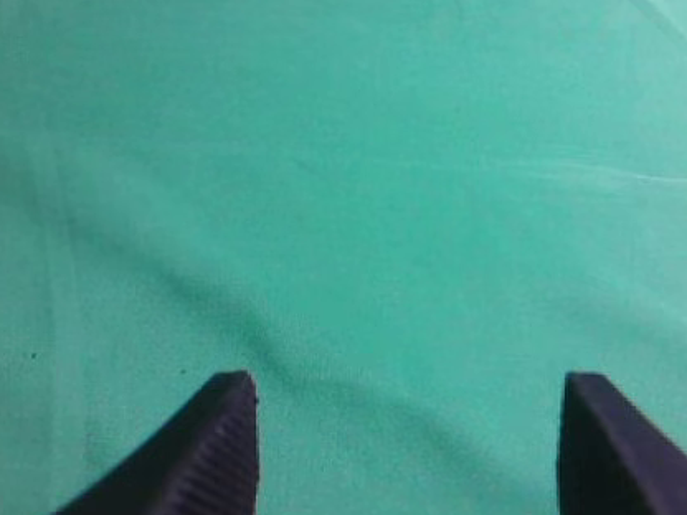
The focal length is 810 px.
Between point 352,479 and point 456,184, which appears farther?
point 456,184

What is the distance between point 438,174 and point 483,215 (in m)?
0.031

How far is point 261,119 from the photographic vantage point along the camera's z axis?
359 millimetres

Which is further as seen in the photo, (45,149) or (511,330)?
(45,149)

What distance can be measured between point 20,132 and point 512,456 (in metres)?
0.235

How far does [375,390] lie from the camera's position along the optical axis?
0.253 m

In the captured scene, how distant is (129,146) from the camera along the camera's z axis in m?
0.340

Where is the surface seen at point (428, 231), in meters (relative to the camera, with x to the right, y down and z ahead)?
(0.033, -0.010, 0.309)

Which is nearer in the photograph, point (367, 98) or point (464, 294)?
point (464, 294)

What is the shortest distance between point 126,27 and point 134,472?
35.8cm

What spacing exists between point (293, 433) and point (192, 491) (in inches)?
5.99

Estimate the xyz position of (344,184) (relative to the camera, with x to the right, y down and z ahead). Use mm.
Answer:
(0, -30, 328)

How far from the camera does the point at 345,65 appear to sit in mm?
396

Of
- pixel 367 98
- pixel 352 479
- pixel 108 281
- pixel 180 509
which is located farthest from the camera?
pixel 367 98

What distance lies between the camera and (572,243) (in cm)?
30.7

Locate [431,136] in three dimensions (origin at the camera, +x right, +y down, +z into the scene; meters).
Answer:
(0.039, -0.054, 0.356)

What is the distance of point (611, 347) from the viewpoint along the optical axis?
10.65 inches

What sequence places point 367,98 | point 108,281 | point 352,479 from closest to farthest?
point 352,479, point 108,281, point 367,98

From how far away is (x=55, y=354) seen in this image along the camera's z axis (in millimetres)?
259

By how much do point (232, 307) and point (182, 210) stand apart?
0.055 metres

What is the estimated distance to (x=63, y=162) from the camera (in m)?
0.329

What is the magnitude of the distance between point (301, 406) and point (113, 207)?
11.6 cm

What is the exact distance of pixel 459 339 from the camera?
0.270 metres
